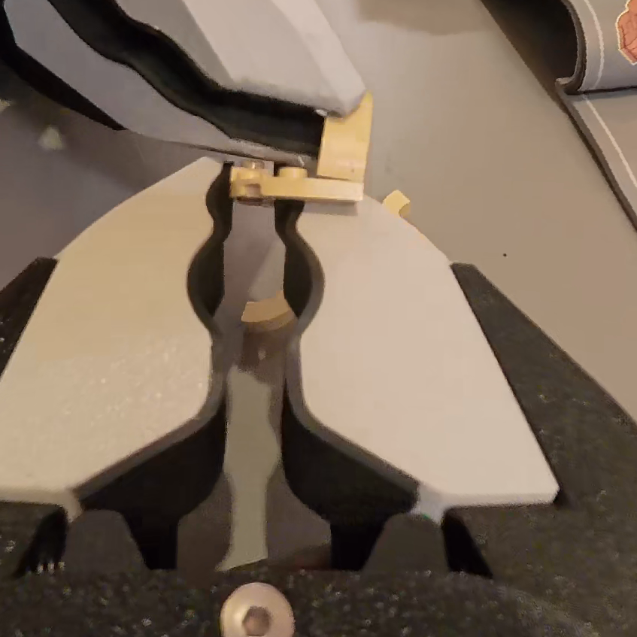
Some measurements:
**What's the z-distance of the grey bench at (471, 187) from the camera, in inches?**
~9.5 in

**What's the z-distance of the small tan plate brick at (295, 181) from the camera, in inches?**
~4.2 in

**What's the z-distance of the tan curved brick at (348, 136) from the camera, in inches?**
~4.0 in

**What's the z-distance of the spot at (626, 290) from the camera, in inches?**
~8.4 in

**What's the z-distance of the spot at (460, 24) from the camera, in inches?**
~12.0 in

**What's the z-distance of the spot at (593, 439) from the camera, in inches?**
~3.0 in

